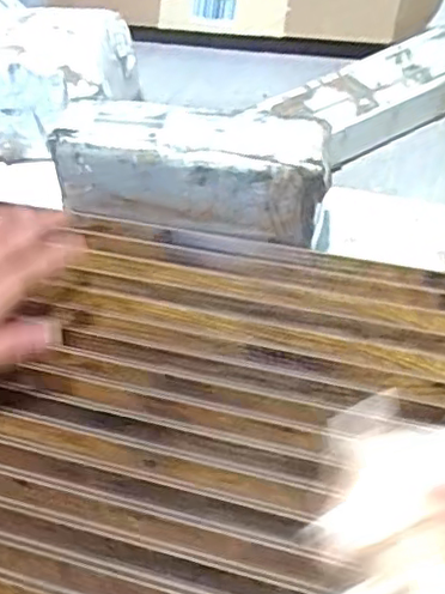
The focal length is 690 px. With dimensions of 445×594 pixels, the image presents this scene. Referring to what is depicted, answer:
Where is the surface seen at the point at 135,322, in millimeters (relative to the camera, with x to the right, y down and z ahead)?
(-61, 18, 479)

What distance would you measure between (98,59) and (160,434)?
0.411 metres

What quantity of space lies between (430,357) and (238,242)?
16.7 cm

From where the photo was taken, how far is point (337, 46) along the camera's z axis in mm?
832

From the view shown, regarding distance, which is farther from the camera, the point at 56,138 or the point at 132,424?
the point at 56,138

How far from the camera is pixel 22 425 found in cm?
41.4

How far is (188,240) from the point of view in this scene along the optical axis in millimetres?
543

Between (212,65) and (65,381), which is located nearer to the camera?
(65,381)

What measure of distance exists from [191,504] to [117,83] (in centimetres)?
50.0

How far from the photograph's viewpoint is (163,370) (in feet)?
1.459

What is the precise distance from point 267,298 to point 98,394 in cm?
14.0

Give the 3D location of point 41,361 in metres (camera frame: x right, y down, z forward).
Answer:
(-0.121, 0.042, 0.450)

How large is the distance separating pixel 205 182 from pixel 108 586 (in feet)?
0.983

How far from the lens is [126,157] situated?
52.4cm

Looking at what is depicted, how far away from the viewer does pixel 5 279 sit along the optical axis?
1.327ft

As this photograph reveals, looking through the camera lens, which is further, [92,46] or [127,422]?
[92,46]

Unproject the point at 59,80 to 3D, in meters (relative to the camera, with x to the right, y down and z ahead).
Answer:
(-0.147, -0.190, 0.633)

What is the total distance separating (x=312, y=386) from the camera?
1.428 feet

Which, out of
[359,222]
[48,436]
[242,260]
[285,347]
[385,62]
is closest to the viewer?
[48,436]

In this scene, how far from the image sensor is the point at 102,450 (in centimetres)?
40.1

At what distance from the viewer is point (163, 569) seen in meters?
0.348

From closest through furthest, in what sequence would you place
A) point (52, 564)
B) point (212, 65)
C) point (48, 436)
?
point (52, 564)
point (48, 436)
point (212, 65)

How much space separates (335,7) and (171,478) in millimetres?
607
